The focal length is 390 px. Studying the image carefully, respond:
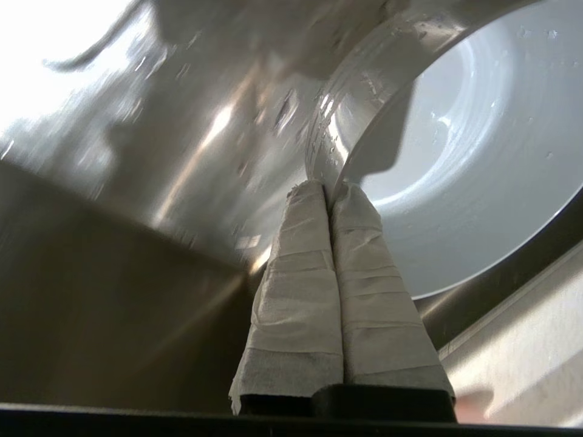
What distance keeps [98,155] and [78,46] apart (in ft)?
0.277

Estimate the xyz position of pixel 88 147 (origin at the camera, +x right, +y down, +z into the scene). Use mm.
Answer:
(-166, -58, 317)

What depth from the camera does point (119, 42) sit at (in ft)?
0.941

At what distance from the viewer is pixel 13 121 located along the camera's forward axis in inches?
11.37

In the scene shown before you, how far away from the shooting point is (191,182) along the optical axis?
1.209ft

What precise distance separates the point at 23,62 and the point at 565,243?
0.407 metres

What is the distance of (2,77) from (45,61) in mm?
31

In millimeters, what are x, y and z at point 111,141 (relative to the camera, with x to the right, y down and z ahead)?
(-149, -64, 322)

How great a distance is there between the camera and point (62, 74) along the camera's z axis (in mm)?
284

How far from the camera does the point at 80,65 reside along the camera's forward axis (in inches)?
11.23

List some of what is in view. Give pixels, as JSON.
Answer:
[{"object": "wet white dish", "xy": [492, 140]}]

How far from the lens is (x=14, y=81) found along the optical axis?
0.276 m

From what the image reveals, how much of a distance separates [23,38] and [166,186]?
0.151 metres

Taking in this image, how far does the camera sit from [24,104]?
286 millimetres

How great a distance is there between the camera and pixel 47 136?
30.2 centimetres
